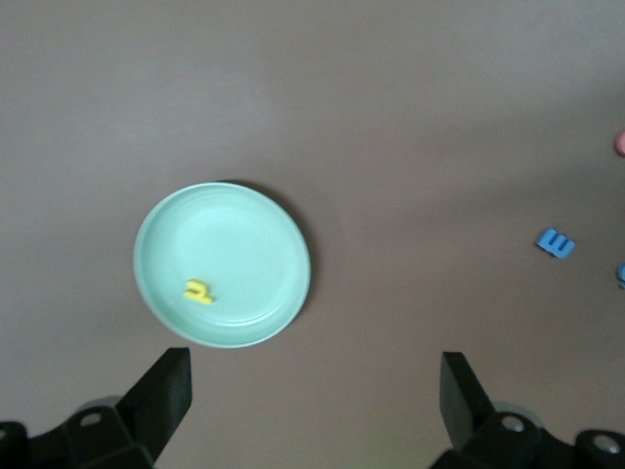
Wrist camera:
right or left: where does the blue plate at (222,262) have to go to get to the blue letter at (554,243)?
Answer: right
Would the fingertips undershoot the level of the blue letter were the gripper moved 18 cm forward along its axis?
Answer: yes
